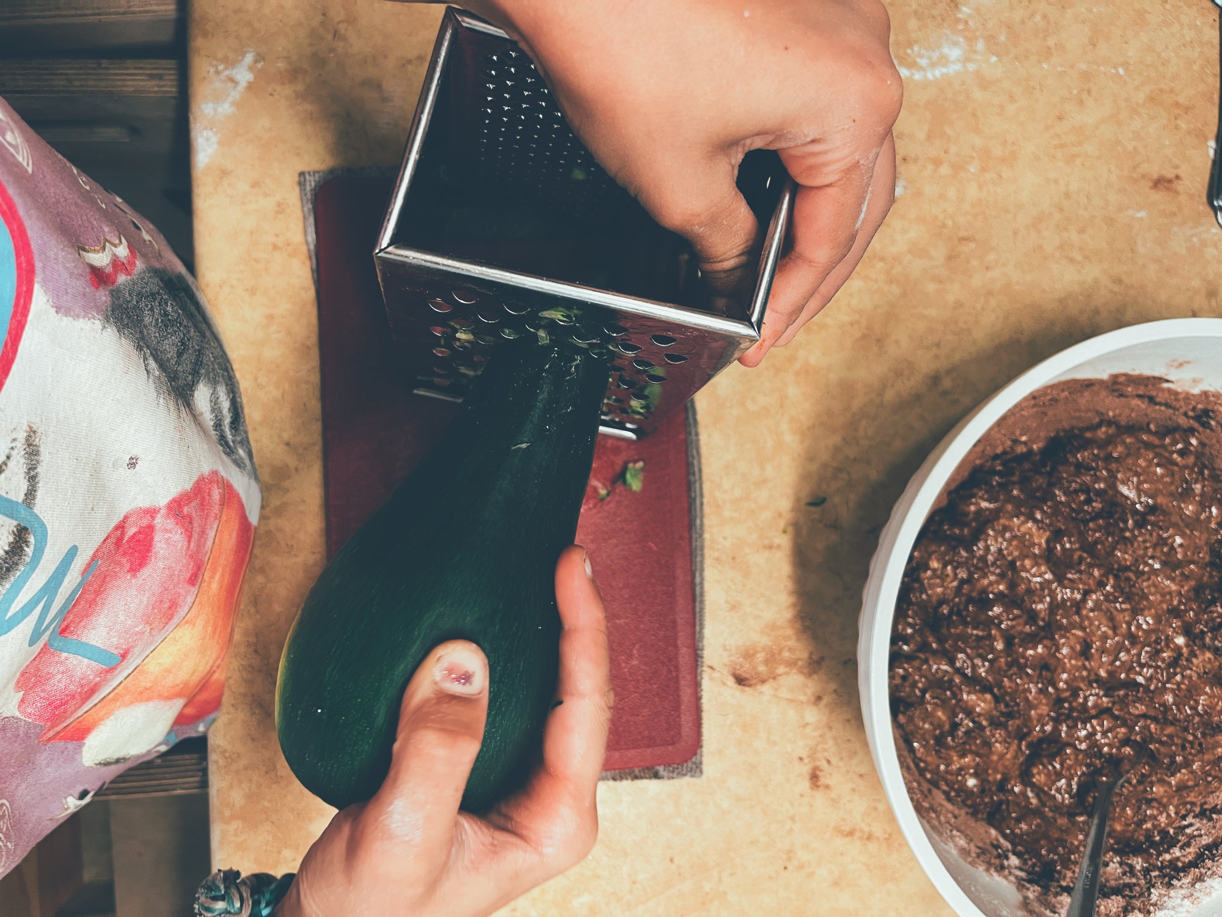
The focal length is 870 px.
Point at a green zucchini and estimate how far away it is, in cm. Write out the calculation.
Pixel: (448, 583)
Edges: (327, 799), (580, 352)
Size in pixels = sqrt((580 - 327)^2 + (799 - 352)^2) = 514 px
Actual size ≈ 15.5 cm
Distance from the camera = focal length * actual size / size in pixels = 870 * 15.5 / 514 = 26.2 cm
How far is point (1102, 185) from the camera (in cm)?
38.0
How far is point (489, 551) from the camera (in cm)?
25.7
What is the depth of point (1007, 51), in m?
0.381
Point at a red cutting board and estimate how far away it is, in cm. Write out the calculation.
Pixel: (605, 527)
Edges: (307, 214), (698, 747)
Size in pixels = sqrt((698 - 307)^2 + (747 - 214)^2) = 661 px
Actual size ≈ 26.5 cm
Distance from the camera = focal length * actual size / size in pixels = 870 * 26.5 / 661 = 34.9 cm
